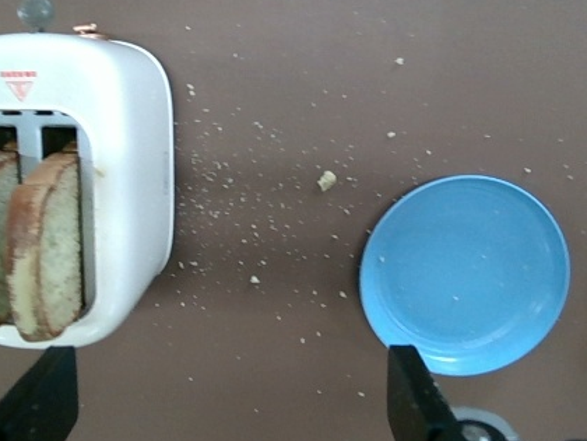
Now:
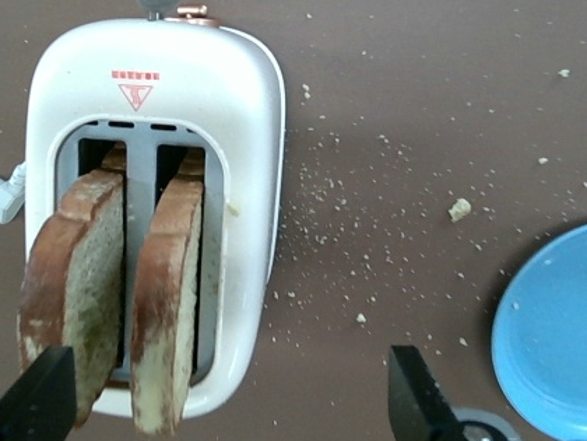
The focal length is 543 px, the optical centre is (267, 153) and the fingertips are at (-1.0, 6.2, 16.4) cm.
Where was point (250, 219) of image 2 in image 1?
[117, 179]
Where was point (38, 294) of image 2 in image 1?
out of view
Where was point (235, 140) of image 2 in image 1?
[98, 118]
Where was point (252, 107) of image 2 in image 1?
[111, 92]
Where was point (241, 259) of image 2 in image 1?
[111, 212]
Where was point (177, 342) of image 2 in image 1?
[45, 263]
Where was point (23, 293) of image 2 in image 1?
out of view
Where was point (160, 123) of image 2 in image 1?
[40, 110]
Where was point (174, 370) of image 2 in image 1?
[42, 283]
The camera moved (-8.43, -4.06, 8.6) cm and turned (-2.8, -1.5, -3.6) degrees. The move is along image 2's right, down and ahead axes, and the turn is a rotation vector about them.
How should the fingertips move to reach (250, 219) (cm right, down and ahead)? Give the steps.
Match in image 1: (117, 179)
Lens distortion: small
Corrected for the turn = (117, 179) rotated by (2.8, 1.5, 3.6) degrees = (132, 143)
Shift in x = 132 - 250 = -118 px
Pixels from centre = 132 - 267 = -135 px
Depth = (focal length * move right - pixels from centre * move ahead) / shift = (543 * (-8.43) - (-135) * 8.6) / (-118) = (-4577.49 - (-1161)) / (-118) = -3416.49 / (-118) = 29.0 cm
Right of the camera = (x - centre x) * depth / focal length = (250 - 267) * 29.0 / 543 = -0.9 cm
Down from the camera = (y - centre y) * depth / focal length = (219 - 153) * 29.0 / 543 = 3.5 cm
From the fingertips = (right, down, depth) - fingertips = (-0.9, 3.5, 29.0) - (-1.0, 6.2, 16.4) = (0.1, -2.7, 12.6) cm
Is that point where the fingertips would close? no
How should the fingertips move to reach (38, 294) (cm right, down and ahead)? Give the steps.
Match in image 1: out of view, so can't triangulate
Depth by eye ≈ 21.7 cm
Right of the camera = (x - centre x) * depth / focal length = (38 - 267) * 21.7 / 543 = -9.2 cm
Down from the camera = (y - centre y) * depth / focal length = (294 - 153) * 21.7 / 543 = 5.6 cm
From the fingertips = (right, down, depth) - fingertips = (-9.2, 5.6, 21.7) - (-1.0, 6.2, 16.4) = (-8.2, -0.6, 5.3) cm
Is that point where the fingertips would close? no
